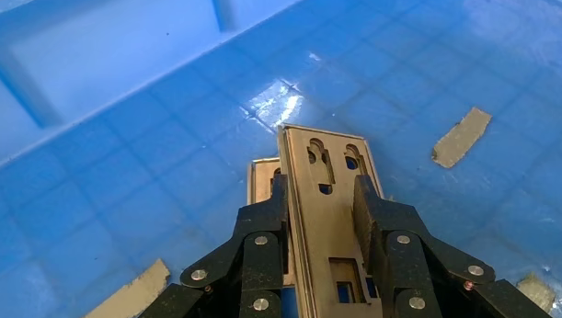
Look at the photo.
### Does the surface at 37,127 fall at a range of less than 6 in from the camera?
No

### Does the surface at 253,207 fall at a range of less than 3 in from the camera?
No

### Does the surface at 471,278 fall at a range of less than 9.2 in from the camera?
Yes

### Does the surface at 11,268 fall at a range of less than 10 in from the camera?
Yes

